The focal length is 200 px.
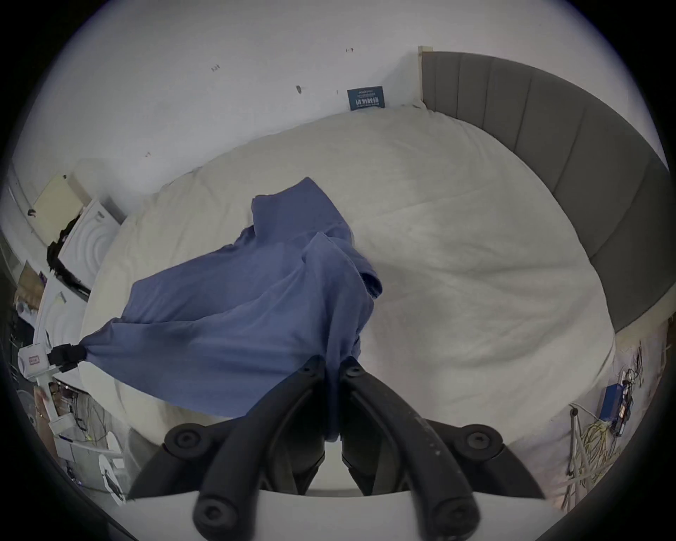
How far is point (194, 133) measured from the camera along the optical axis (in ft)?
2.332

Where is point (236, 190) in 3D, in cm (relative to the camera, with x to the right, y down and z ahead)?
(-29.4, -23.4, 50.3)

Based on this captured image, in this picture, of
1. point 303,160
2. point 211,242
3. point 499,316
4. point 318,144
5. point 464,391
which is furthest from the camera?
point 318,144

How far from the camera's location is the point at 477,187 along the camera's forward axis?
0.318 meters

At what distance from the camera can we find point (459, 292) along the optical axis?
239mm

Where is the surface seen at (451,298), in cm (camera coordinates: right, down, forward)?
(15.2, 3.7, 23.7)

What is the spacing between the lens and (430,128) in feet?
1.623

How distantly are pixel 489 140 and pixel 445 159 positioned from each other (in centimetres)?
18.8

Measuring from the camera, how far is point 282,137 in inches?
27.04

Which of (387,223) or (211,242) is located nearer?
(387,223)

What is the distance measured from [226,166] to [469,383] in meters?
0.950

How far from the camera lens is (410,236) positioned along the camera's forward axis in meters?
0.300

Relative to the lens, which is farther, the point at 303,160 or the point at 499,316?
the point at 303,160

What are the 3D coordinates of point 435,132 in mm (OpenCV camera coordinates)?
(300, -426, 472)

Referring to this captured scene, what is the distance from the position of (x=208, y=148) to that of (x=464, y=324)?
128.6 cm

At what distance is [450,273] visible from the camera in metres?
0.255

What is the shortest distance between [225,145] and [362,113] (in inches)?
28.45

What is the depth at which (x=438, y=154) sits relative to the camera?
1.321 feet

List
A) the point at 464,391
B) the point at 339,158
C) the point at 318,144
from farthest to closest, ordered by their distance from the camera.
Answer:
the point at 318,144, the point at 339,158, the point at 464,391

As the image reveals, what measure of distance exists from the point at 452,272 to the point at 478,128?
545 mm

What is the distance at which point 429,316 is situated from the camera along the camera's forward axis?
0.771ft

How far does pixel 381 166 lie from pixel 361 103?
2.243ft

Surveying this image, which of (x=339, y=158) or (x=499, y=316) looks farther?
(x=339, y=158)
